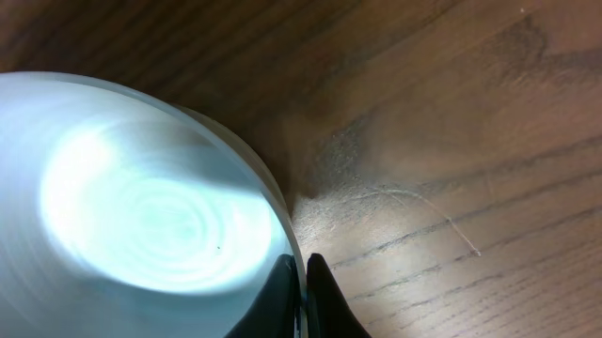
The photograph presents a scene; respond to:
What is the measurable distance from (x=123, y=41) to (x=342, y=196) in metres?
0.09

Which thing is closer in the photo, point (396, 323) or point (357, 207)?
point (357, 207)

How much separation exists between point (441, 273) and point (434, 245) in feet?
0.05

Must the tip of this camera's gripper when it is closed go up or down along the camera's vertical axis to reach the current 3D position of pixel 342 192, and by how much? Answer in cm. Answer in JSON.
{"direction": "up", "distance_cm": 2.5}

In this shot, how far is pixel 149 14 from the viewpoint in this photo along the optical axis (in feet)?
0.32

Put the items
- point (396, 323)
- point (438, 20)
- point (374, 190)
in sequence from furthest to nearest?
point (396, 323) → point (374, 190) → point (438, 20)

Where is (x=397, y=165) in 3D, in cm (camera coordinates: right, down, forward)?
(3.7, -0.1, 11.3)

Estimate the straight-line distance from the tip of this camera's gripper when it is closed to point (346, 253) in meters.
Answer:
0.04

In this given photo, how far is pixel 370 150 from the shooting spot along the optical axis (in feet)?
0.36

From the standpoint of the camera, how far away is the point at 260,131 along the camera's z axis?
0.11 meters

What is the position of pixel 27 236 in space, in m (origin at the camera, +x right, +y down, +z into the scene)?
(-0.106, 0.027, 0.119)

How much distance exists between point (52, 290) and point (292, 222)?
0.333 feet

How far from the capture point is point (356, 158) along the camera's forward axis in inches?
4.40

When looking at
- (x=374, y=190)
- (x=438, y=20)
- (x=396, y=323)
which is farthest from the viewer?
(x=396, y=323)

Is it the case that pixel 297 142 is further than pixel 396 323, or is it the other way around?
pixel 396 323

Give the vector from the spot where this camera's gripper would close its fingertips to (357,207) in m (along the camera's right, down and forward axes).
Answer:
(0.023, -0.019, 0.024)

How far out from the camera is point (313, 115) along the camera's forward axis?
106 mm

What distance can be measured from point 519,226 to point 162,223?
0.14 metres

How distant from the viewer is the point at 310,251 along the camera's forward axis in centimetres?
12.6

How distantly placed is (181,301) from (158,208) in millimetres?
46

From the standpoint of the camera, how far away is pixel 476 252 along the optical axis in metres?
0.12

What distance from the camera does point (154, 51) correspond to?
100 millimetres

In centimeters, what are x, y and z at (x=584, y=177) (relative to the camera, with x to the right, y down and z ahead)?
(10.7, 0.4, 11.3)

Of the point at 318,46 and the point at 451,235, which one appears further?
the point at 451,235

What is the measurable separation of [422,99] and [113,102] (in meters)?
0.11

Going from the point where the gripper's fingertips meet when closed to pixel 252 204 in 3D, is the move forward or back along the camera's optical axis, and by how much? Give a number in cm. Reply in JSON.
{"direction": "forward", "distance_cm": 2.2}

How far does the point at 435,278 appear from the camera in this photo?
130 mm
